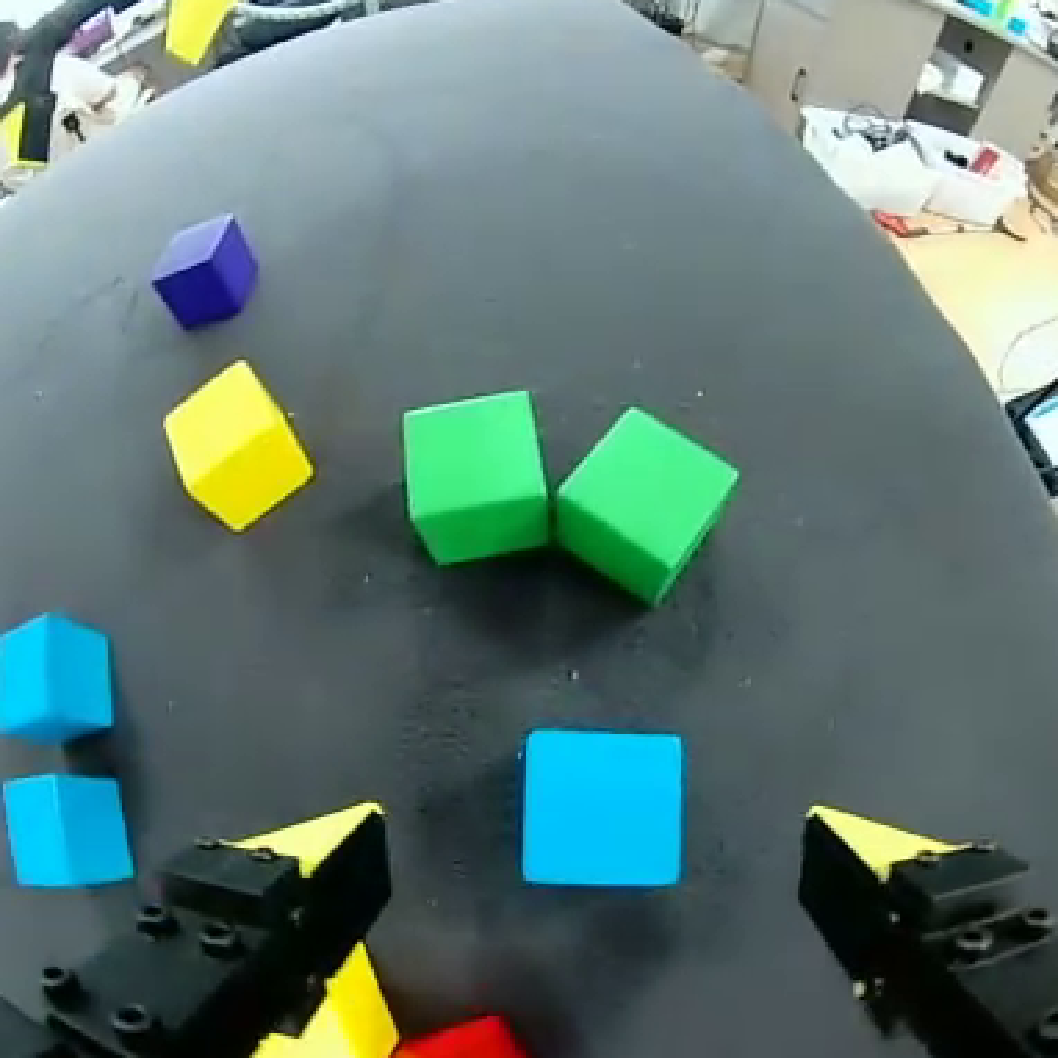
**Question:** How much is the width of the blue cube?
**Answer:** 1.2 inches

